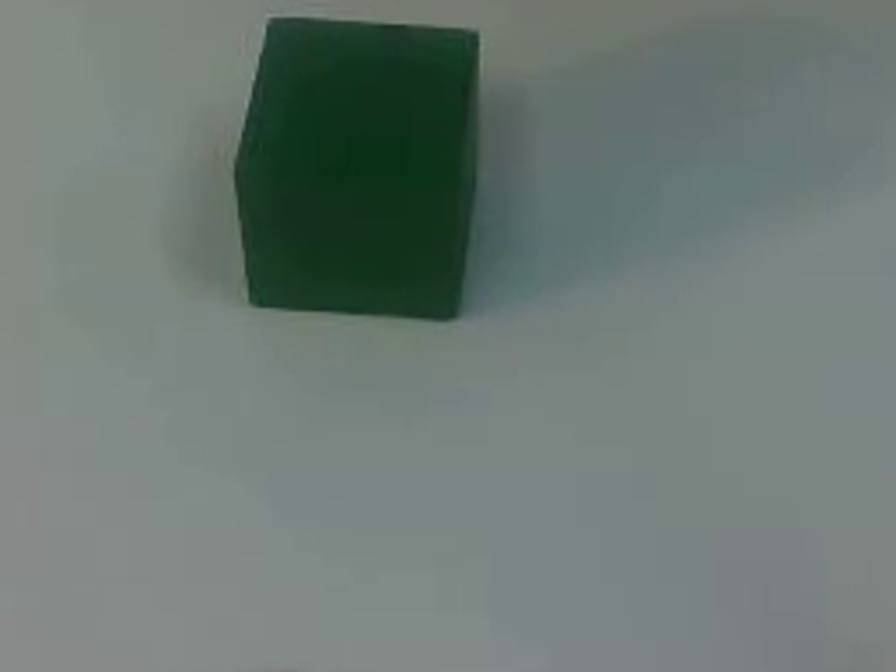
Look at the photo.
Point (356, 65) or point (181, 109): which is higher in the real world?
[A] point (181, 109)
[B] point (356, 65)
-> B
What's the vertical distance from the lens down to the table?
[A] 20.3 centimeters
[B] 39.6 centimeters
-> B
